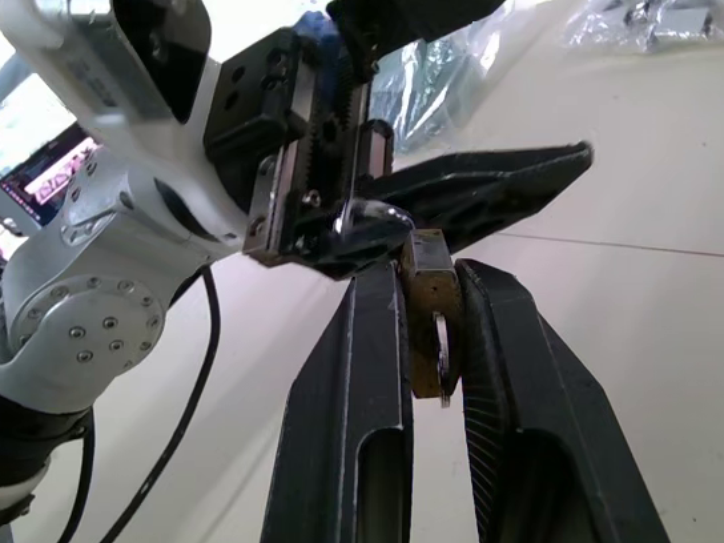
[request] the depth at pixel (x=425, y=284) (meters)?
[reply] Looks like 0.088 meters.
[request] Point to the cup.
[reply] I don't see any cup in this image.
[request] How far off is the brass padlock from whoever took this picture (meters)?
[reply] Roughly 0.088 meters.
